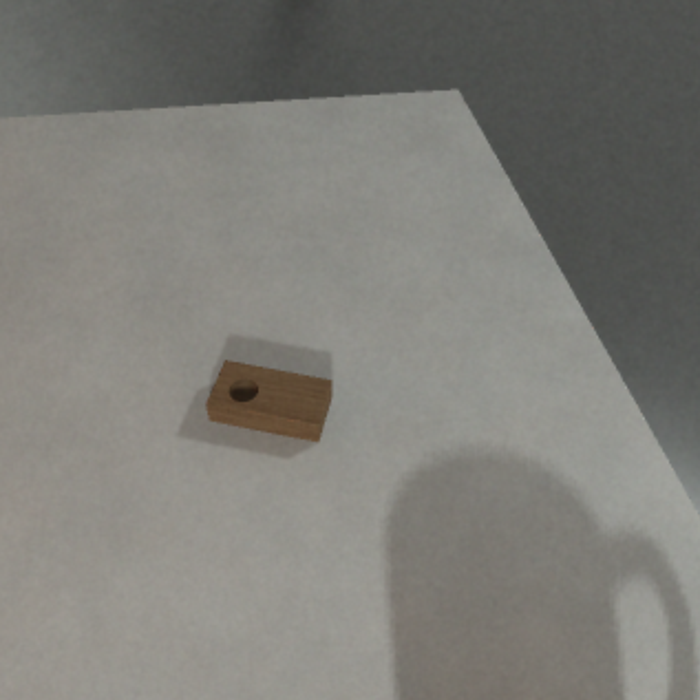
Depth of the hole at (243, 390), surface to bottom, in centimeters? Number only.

0.9

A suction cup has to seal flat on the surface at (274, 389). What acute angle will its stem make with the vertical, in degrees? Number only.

0

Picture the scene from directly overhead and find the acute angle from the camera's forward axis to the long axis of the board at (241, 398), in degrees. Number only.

80

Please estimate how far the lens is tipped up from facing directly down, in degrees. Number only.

41

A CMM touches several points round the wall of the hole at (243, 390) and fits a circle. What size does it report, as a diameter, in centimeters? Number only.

1.6

